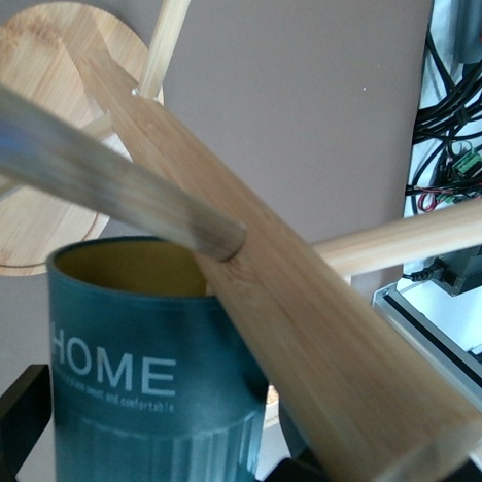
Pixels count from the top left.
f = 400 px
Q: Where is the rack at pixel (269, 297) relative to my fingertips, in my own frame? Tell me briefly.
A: I'd say 1.0 in right, 2.3 in up and 3.3 in back.
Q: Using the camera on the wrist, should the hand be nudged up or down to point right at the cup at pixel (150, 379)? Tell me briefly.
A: I'd say up.
